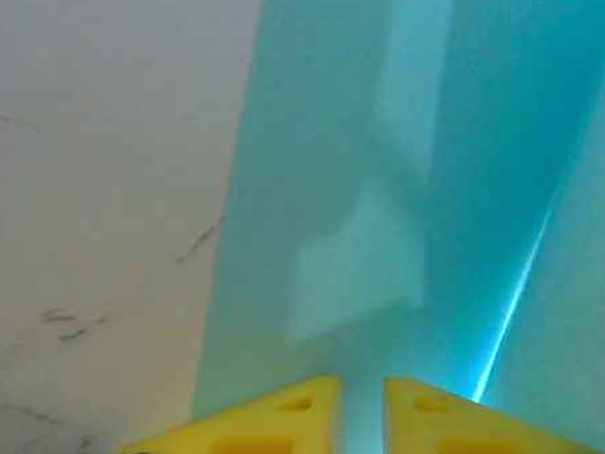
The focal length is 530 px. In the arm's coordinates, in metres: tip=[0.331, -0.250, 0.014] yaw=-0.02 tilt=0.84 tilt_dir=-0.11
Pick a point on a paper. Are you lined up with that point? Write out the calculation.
Paper: at (468, 120)
Going straight down, the gripper lands at: (352, 395)
Gap right in the picture ≈ 0.030 m
Gap up in the picture ≈ 0.045 m
Picture right, in the arm's axes = (cos(yaw), sin(yaw)) = (cos(-0.02), sin(-0.02)) = (1.000, -0.020)
Picture up, in the arm's axes = (-sin(yaw), cos(yaw)) = (0.020, 1.000)
Move = gap right × picture right + gap up × picture up = 0.030 × (1.000, -0.020) + 0.045 × (0.020, 1.000) = (0.031, 0.044) m
Target = tip + move = (0.331, -0.250) + (0.031, 0.044) = (0.362, -0.206) m
Distance to move = √(0.031² + 0.044²) = 0.054 m
Lined up (within 0.02 m)? 0.054 ≥ 0.02, so no
